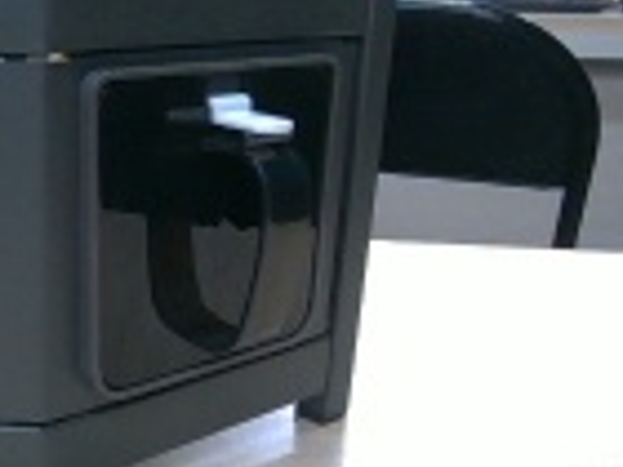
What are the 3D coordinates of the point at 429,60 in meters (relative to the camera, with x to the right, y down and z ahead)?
(0.101, -0.159, 0.961)

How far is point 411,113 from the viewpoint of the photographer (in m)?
0.99

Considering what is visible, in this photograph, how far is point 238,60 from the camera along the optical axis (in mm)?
194

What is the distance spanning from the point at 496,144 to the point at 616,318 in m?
0.57

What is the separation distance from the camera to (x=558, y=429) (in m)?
0.29

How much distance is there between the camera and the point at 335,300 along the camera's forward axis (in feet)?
0.78

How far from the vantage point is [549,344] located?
1.211 ft

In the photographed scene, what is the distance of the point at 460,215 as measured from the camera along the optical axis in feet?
4.60

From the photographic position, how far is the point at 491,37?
0.93m

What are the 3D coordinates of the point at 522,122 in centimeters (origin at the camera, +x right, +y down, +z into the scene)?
(18.0, -9.8, 95.0)

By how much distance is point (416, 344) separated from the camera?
14.01 inches

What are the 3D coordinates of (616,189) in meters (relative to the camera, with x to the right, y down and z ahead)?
(0.468, -0.067, 1.720)

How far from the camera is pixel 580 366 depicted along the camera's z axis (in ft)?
1.14

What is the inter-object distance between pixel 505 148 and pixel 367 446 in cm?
73.9
